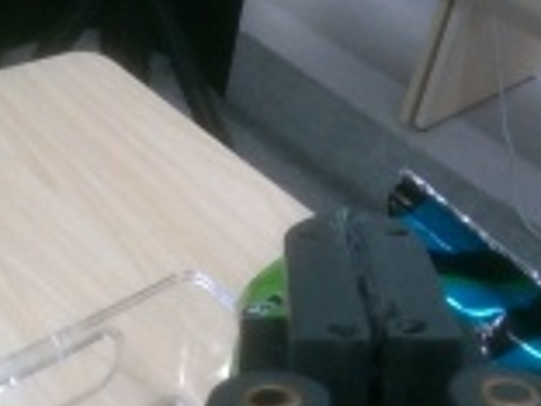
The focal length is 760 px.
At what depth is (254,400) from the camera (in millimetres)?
71

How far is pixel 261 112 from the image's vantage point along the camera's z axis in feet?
5.647

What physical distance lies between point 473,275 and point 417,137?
163.2cm

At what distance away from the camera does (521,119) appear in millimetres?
1885

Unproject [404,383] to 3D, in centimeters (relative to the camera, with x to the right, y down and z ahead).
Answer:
(1.4, 1.9, 7.8)

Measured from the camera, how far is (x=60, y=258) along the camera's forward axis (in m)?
0.385

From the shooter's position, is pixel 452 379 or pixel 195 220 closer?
pixel 452 379

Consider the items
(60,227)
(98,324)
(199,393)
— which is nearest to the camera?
(98,324)

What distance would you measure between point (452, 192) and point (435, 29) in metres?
0.347

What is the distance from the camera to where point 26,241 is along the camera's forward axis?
1.285 feet

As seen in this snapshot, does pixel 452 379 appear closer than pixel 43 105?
Yes

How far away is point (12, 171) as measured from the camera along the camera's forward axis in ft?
1.424

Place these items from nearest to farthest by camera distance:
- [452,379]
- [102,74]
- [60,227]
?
[452,379], [60,227], [102,74]

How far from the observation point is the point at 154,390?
33.2 cm

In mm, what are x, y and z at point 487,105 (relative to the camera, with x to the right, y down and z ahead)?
(547, -244, 1909)

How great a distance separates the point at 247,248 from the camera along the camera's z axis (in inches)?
16.10

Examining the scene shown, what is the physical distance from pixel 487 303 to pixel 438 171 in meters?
1.547

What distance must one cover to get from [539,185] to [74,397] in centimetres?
152.3

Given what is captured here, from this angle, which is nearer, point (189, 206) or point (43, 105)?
point (189, 206)

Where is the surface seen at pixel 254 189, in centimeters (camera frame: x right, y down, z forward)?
(-0.9, -0.8, 45.1)

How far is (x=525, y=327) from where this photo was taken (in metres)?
0.138

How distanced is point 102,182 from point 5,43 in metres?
1.031

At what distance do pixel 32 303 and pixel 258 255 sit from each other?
11.8cm
